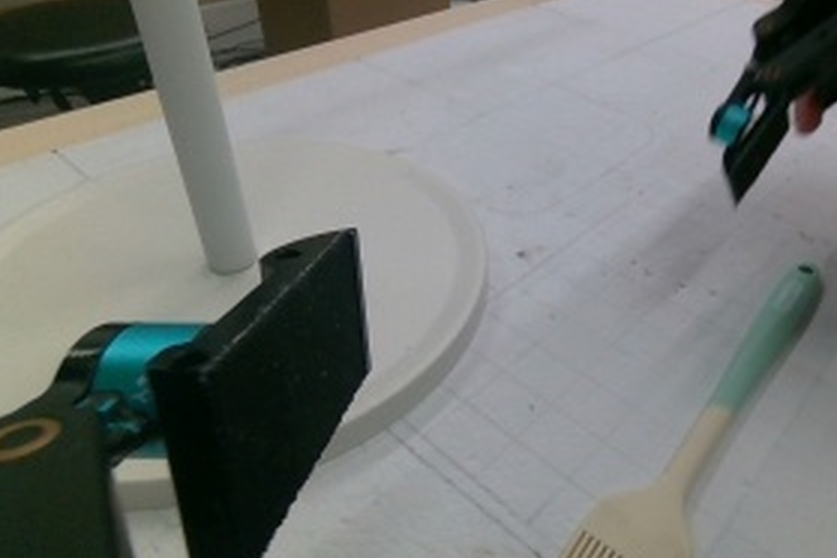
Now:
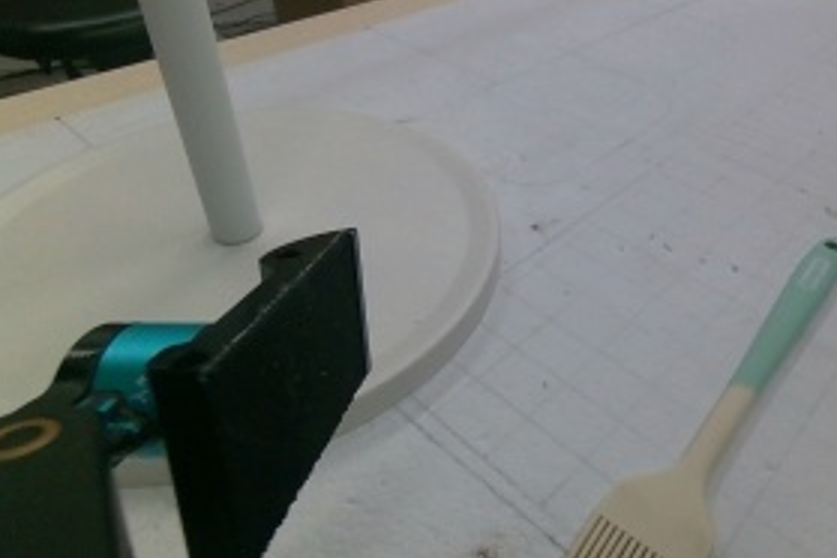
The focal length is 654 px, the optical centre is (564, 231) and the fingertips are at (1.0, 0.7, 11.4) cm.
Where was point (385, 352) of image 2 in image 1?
[378, 372]
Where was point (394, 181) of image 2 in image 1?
[385, 210]
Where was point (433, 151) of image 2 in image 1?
[422, 181]
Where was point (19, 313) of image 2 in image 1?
[20, 343]
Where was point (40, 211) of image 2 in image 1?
[39, 243]
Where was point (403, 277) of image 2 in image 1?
[394, 304]
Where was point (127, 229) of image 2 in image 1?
[125, 259]
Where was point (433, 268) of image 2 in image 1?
[423, 295]
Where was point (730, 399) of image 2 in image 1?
[708, 418]
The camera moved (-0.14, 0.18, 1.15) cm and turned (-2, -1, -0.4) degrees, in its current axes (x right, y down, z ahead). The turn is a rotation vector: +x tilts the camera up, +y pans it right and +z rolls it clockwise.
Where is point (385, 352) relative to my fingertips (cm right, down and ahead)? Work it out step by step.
Match in image 1: (378, 372)
Lens distortion: small
With the camera's turn undone = (378, 372) rotated by (2, 1, 0.4) degrees = (391, 346)
Disparity in x = 391 - 385 = 6 px, too small to triangulate
Depth by eye ≈ 21.6 cm
Right of the camera = (x - centre x) · depth / focal length = (385 - 564) · 21.6 / 654 = -5.9 cm
Down from the camera = (y - centre y) · depth / focal length = (352 - 231) · 21.6 / 654 = 4.0 cm
From the fingertips = (right, down, depth) - fingertips = (-5.9, 4.0, 21.6) - (1.0, 0.7, 11.4) = (-6.9, 3.3, 10.2) cm
Would the fingertips close on that exact spot? no
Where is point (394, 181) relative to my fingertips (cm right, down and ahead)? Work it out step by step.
Match in image 1: (385, 210)
Lens distortion: small
With the camera's turn undone = (385, 210) rotated by (2, 1, 0.4) degrees = (397, 186)
Disparity in y = 186 - 181 = 5 px, too small to triangulate
Depth by eye ≈ 29.7 cm
Right of the camera = (x - centre x) · depth / focal length = (394 - 564) · 29.7 / 654 = -7.7 cm
Down from the camera = (y - centre y) · depth / focal length = (181 - 231) · 29.7 / 654 = -2.3 cm
From the fingertips = (right, down, depth) - fingertips = (-7.7, -2.3, 29.7) - (1.0, 0.7, 11.4) = (-8.7, -3.0, 18.3) cm
Would the fingertips close on that exact spot? no
